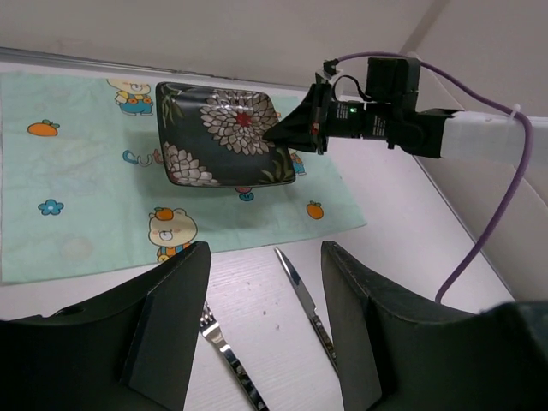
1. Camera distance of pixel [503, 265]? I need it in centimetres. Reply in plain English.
Pixel [503, 265] sits 77.5 cm from the camera.
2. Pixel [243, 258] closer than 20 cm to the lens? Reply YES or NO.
NO
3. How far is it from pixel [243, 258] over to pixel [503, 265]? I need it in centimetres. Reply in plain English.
Going straight from pixel [243, 258] to pixel [503, 265] covers 64.5 cm.
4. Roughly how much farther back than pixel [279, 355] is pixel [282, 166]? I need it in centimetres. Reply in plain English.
Seen from the camera, pixel [282, 166] lies further off than pixel [279, 355] by about 8.0 cm.
